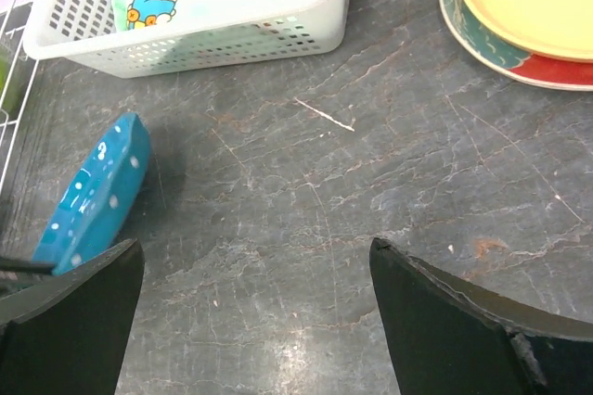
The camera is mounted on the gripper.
Give the straight-line distance between the white basket near x=295, y=29 and the tool tip.

22.8 centimetres.

Compute the lateral displacement of the blue dotted scalloped plate near x=93, y=208 from the center of the fingertips.

12.5 centimetres left.

How much does the wrist need to advance for the fingertips to be even with the blue dotted scalloped plate near x=93, y=208?

10.7 centimetres.

